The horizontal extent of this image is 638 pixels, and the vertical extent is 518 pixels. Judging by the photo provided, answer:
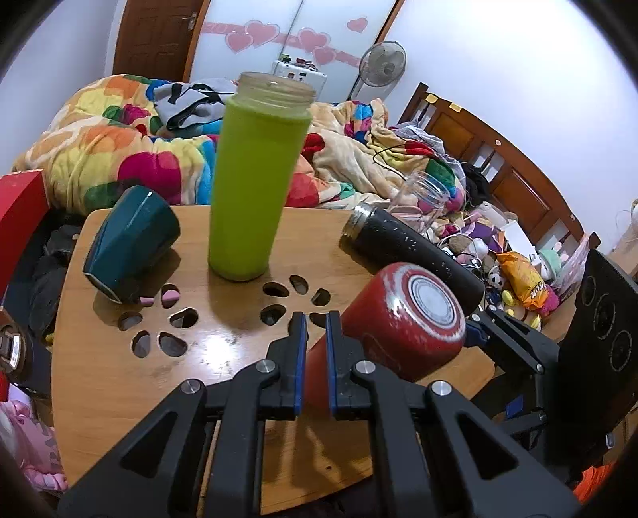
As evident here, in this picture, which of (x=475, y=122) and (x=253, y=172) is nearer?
(x=253, y=172)

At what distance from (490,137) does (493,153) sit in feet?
0.305

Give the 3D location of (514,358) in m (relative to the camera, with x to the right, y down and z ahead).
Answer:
(0.128, 0.066, 0.113)

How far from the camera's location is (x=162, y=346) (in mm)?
162

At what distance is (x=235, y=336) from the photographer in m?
0.194

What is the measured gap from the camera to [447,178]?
751 mm

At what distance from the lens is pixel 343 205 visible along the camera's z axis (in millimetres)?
598

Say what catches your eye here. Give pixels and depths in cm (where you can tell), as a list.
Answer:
- clear glass jar (422,199)
- black flask (414,255): 28.2 cm
- lime green bottle (255,179): 15.8 cm
- dark teal mug (132,243): 15.1 cm

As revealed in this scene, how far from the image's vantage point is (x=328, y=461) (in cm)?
14.3

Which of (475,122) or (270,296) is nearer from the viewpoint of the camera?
(270,296)

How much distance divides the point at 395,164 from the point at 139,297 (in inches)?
33.19

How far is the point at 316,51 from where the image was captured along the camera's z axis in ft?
4.955

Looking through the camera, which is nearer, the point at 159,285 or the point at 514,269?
the point at 159,285

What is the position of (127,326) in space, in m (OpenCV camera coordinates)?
(-0.164, 0.059, 0.157)

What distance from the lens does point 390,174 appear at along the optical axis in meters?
0.775

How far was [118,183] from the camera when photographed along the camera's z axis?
0.318 m

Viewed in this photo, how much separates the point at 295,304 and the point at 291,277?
3.6 cm

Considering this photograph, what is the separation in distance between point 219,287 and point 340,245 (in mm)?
168
